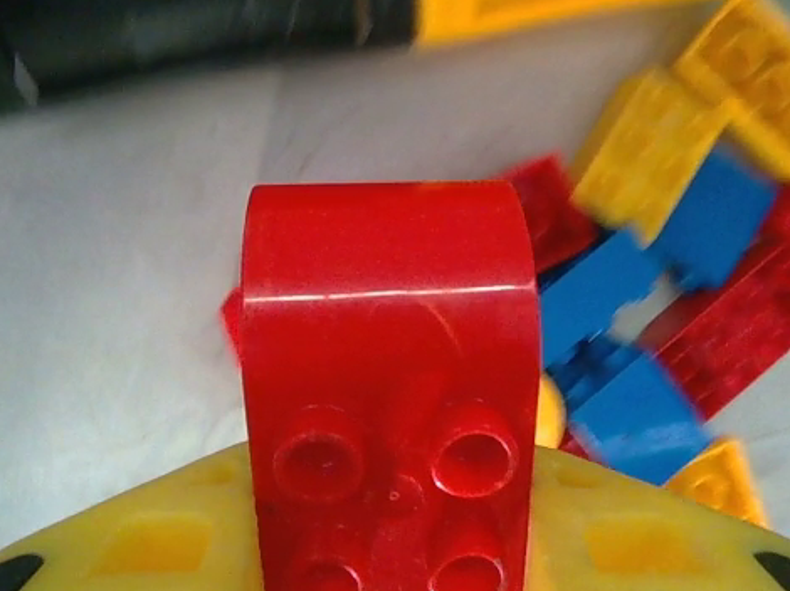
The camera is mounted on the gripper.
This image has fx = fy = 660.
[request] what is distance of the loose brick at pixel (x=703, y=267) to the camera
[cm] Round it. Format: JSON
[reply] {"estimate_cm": 22}
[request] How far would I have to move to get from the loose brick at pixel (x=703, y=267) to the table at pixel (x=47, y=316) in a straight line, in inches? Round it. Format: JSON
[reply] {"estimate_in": 8}
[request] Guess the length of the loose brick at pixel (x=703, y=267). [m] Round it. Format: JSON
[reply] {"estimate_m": 0.04}
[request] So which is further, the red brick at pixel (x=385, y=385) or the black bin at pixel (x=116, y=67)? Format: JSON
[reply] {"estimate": "black bin"}
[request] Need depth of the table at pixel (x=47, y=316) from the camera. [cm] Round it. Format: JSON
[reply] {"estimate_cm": 21}
